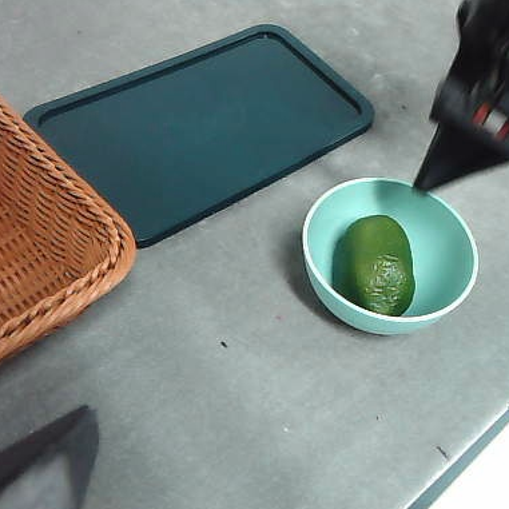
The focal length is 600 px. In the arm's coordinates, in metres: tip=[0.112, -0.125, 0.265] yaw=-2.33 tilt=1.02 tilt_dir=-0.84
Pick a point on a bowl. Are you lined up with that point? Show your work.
Bowl: at (453, 226)
Going straight down, the gripper lands: below the image
Error right in the image ~ 0.118 m
Error up in the image ~ 0.242 m
Image right, in the arm's axes = (cos(yaw), sin(yaw)) = (cos(-2.33), sin(-2.33)) = (-0.688, -0.725)
Image up, in the arm's axes = (-sin(yaw), cos(yaw)) = (0.725, -0.688)
Move = error right * image right + error up * image up = 0.118 * (-0.688, -0.725) + 0.242 * (0.725, -0.688) = (0.094, -0.252) m
Goal = tip + move = (0.112, -0.125) + (0.094, -0.252) = (0.206, -0.377) m
Length of the move = sqrt(0.094**2 + (-0.252)**2) = 0.269 m
Lined up (within 0.02 m)? 0.269 >= 0.02, so no
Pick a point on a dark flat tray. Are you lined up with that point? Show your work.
Dark flat tray: at (207, 127)
Going straight down, the gripper lands: below the image
Error right in the image ~ -0.072 m
Error up in the image ~ 0.365 m
Image right, in the arm's axes = (cos(yaw), sin(yaw)) = (cos(-2.33), sin(-2.33)) = (-0.688, -0.725)
Image up, in the arm's axes = (-sin(yaw), cos(yaw)) = (0.725, -0.688)
Move = error right * image right + error up * image up = -0.072 * (-0.688, -0.725) + 0.365 * (0.725, -0.688) = (0.314, -0.199) m
Goal = tip + move = (0.112, -0.125) + (0.314, -0.199) = (0.426, -0.324) m
Length of the move = sqrt(0.314**2 + (-0.199)**2) = 0.372 m
Lined up (within 0.02 m)? 0.372 >= 0.02, so no
